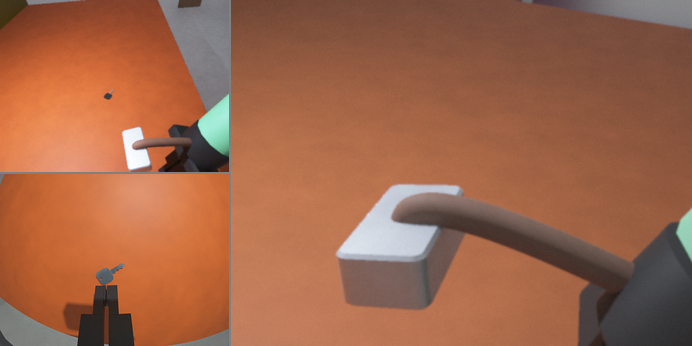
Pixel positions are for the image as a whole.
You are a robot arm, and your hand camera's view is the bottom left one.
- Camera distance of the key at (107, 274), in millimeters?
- Around 164 mm.
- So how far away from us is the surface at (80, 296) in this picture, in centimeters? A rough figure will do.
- Around 18 cm.
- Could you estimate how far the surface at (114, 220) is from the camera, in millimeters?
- Around 153 mm.
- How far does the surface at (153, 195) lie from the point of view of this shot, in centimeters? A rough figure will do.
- Around 14 cm.
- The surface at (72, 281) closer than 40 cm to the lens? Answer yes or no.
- Yes.
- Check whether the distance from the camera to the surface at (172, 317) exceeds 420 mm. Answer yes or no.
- No.
